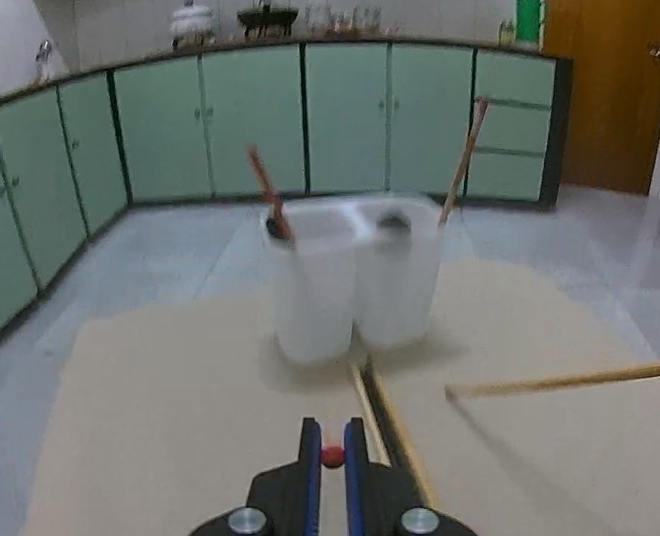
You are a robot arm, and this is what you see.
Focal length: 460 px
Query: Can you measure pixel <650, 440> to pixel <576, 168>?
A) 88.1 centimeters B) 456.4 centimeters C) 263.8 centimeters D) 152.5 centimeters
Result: C
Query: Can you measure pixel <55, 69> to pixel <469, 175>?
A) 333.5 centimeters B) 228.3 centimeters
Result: B
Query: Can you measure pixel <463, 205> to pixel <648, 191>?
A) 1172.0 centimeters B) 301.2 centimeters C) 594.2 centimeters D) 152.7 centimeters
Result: D
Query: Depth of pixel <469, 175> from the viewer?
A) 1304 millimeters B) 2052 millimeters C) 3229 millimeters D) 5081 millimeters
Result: B
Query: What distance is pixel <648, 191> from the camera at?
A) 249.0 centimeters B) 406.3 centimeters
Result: A
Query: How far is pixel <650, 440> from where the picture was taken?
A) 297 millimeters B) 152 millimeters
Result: A
